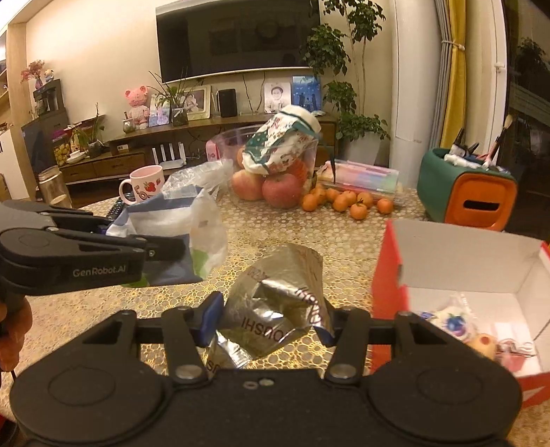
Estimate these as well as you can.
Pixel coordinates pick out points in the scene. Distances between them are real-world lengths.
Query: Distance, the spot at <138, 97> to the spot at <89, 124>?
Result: Approximately 560 mm.
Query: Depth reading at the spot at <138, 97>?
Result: Close to 1733 mm.
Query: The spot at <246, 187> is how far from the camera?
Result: Close to 551 mm.
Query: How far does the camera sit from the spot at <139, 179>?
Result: It's 515 mm away.
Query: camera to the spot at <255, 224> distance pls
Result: About 500 mm.
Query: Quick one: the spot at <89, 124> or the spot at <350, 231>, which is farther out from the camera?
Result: It's the spot at <89, 124>.
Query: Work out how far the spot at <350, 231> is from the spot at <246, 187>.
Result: roughly 234 mm
